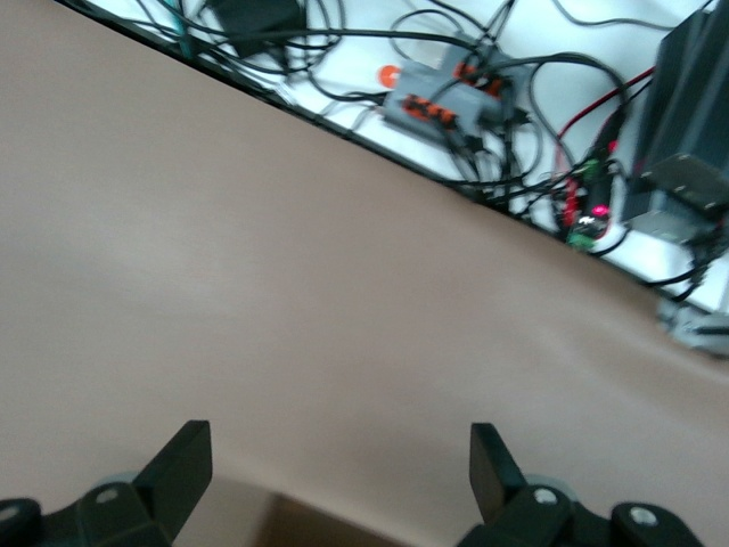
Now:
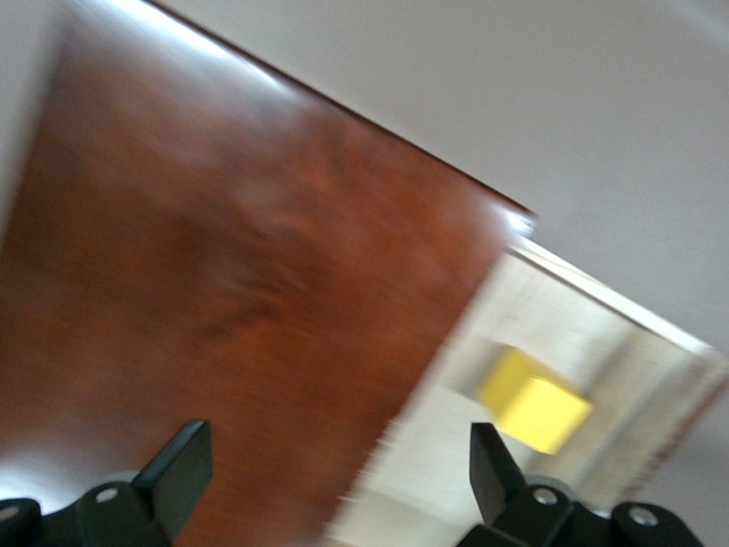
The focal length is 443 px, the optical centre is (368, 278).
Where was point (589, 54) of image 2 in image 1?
[595, 452]
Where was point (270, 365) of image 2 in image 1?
out of view
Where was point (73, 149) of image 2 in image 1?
out of view
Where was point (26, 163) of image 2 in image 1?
out of view
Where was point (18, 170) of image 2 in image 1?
out of view
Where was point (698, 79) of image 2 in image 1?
[685, 463]
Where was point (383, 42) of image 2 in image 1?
[418, 462]
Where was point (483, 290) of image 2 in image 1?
out of view
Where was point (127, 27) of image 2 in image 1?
out of view
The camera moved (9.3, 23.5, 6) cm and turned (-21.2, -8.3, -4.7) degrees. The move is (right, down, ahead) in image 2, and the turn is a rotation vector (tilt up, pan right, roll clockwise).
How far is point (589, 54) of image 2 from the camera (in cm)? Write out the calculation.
Match in image 1: (595, 452)
Lens distortion: small
Without the rotation = (595, 452) rotated by (21.2, 8.3, 4.7) degrees = (651, 307)
Parallax in y = 307 - 54 = 253 px
Pixels from centre = 307 - 278 = 29 px
Depth = (focal length * move down - pixels from centre * move ahead) / parallax = (443 * 23.5 - 29 * 6) / 253 = (10410.5 - 174) / 253 = 10236.5 / 253 = 40.5 cm
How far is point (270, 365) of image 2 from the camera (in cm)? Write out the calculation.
Match in image 1: out of view, so can't triangulate
Estimated depth ~ 25.5 cm
